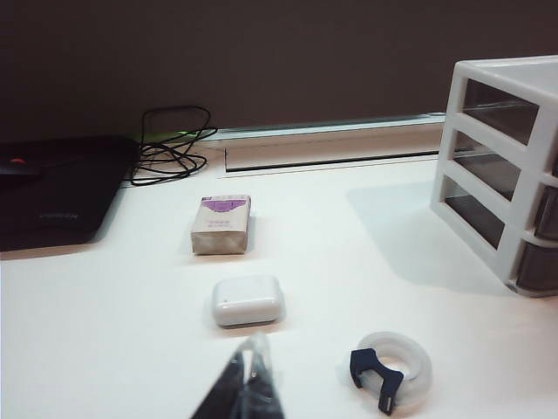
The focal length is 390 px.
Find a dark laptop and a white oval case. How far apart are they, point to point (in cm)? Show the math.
Dark laptop: pixel (52, 188), depth ≈ 47.2 cm
White oval case: pixel (248, 299), depth ≈ 30.4 cm
Gap across the image ≈ 26.5 cm
Depth gap = 47.2 - 30.4 = 16.8 cm
Total distance = √(gap across the image² + depth gap²) = √(26.5² + 16.8²) = 31.4 cm
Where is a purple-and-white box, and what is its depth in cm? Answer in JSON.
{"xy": [221, 223], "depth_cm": 38.6}
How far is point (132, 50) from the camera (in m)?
0.57
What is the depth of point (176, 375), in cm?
27.2
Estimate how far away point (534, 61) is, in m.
0.38
